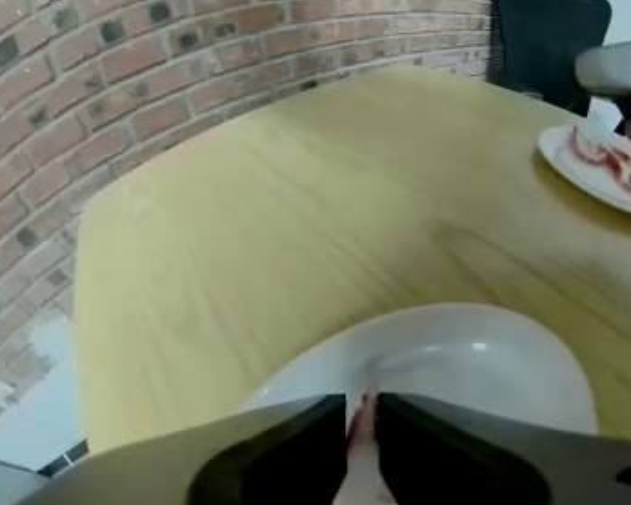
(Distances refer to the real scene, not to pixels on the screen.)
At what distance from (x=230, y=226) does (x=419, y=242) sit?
0.143 m

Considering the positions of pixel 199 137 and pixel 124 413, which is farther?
pixel 199 137

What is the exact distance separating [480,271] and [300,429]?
0.132 metres

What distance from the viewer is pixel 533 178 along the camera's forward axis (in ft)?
0.620

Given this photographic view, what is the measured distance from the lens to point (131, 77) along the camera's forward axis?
40.3 cm

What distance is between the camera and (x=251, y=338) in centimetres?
14.7

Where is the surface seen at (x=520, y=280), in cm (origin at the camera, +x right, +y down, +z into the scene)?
(12.0, 1.6, 13.3)

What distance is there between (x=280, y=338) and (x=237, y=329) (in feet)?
0.091

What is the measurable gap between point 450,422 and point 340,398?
4.2 cm

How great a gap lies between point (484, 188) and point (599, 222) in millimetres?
99

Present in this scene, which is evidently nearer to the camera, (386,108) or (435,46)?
(386,108)

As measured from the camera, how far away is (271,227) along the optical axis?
0.204 metres

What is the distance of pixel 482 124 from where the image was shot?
264 mm

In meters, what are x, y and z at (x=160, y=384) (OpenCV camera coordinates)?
(-0.089, 0.073, 0.139)

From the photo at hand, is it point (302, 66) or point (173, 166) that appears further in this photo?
point (302, 66)

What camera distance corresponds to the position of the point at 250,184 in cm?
25.1

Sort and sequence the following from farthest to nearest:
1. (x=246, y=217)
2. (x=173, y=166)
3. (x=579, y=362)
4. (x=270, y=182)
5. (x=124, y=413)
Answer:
(x=173, y=166) > (x=270, y=182) > (x=246, y=217) > (x=124, y=413) > (x=579, y=362)

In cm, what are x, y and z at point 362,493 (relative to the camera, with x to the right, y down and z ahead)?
(1.8, 10.8, 9.7)

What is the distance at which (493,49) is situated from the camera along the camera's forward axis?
0.813 metres

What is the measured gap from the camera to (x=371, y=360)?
12.0 cm

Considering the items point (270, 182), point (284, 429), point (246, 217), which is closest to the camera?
point (284, 429)

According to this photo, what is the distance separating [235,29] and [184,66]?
4.67 inches

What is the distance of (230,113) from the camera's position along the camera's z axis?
1.788ft
